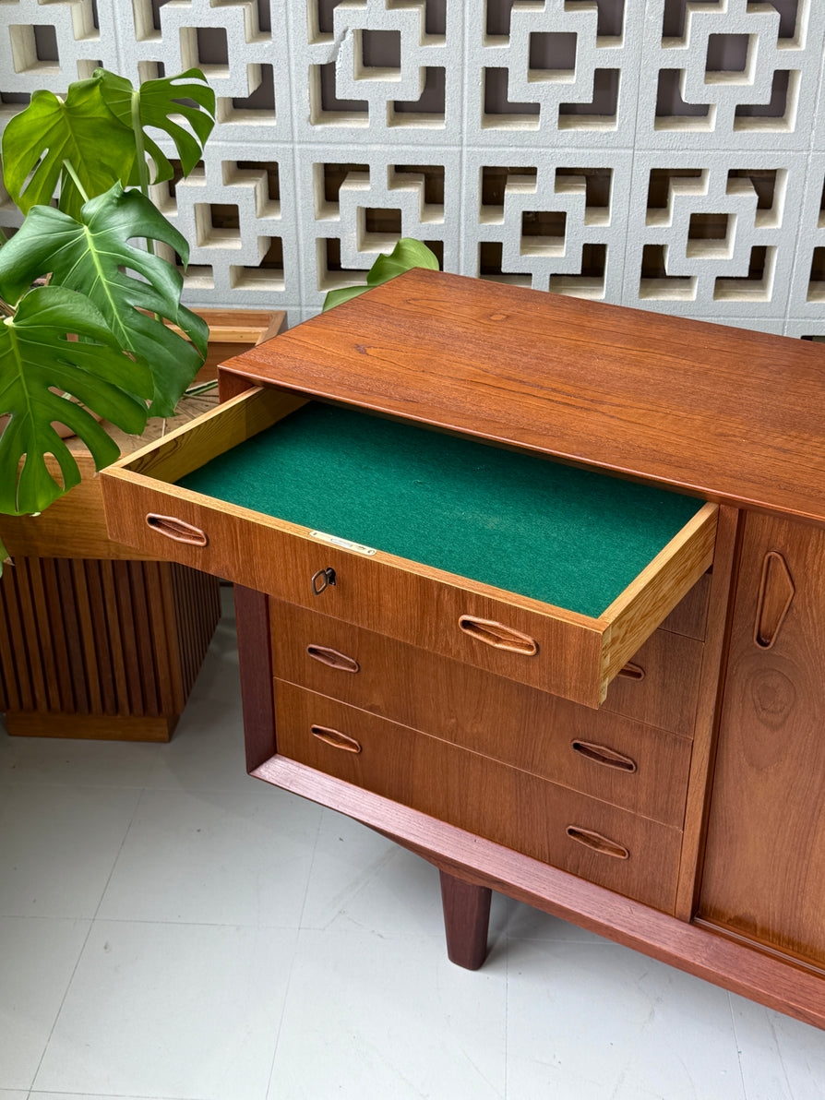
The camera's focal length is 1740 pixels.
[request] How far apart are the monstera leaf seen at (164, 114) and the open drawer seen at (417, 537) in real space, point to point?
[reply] 2.4 feet
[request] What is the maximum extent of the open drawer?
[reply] 1.8 feet
